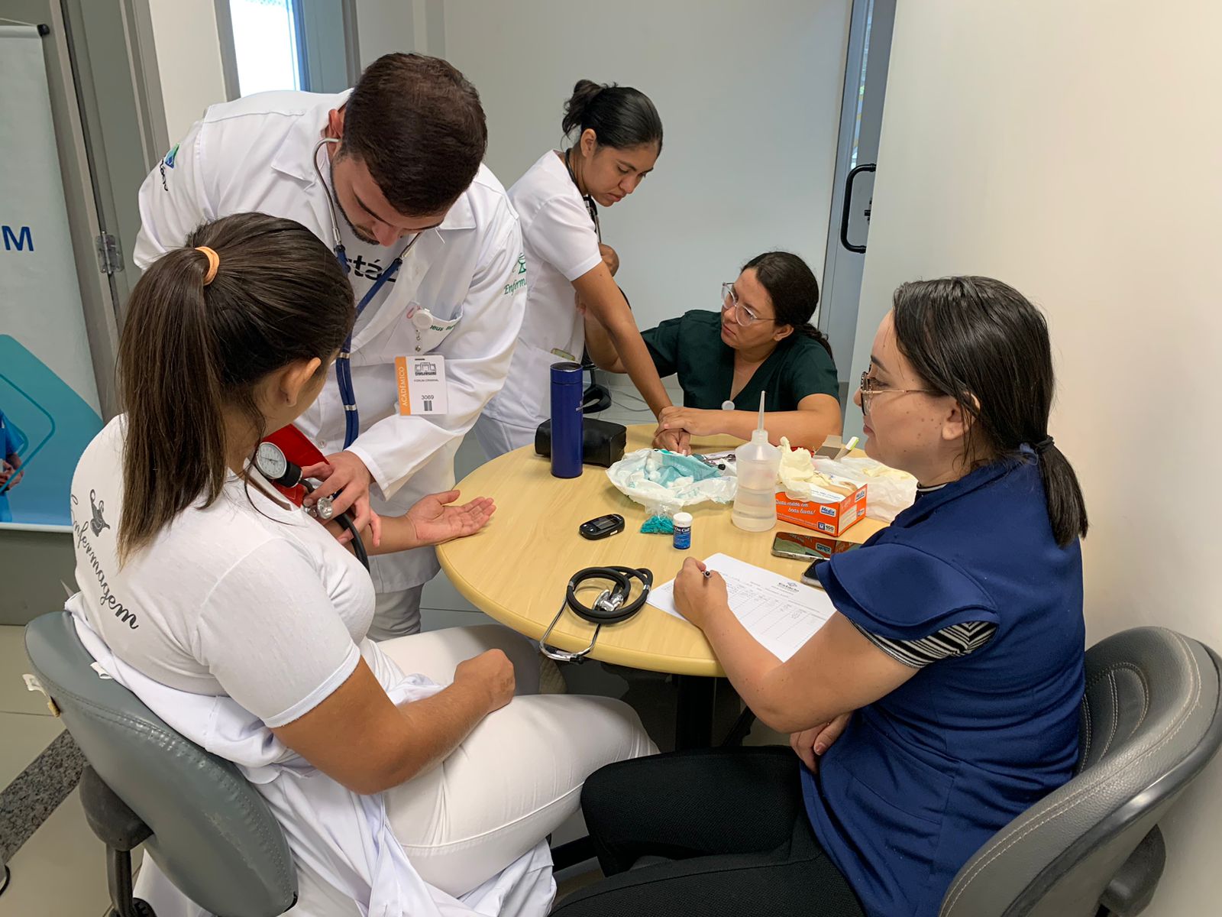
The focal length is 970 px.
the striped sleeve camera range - 107.5cm
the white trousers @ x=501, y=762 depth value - 129.4cm
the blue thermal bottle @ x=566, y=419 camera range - 179.6cm
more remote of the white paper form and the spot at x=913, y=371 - the white paper form
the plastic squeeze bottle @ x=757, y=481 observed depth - 160.7cm
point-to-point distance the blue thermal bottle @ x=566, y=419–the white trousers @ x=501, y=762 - 69.6cm
